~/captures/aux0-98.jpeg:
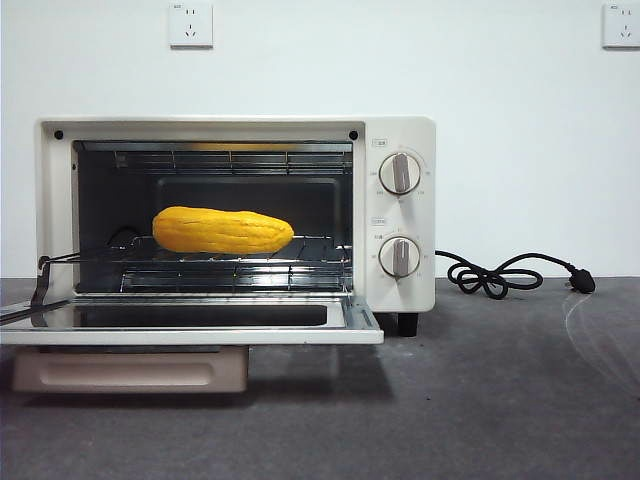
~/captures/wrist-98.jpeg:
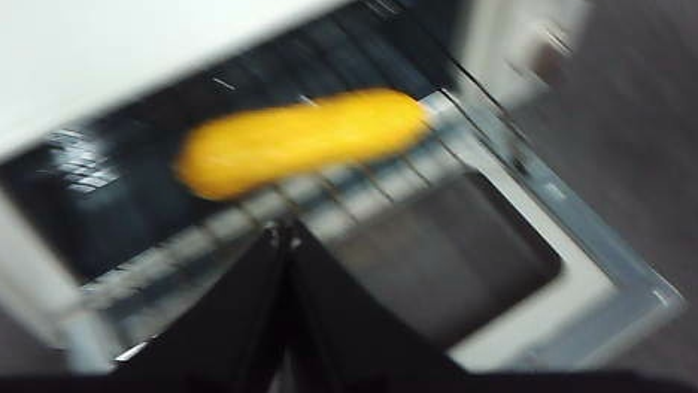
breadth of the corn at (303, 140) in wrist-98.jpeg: 4 cm
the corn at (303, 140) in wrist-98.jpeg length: 14 cm
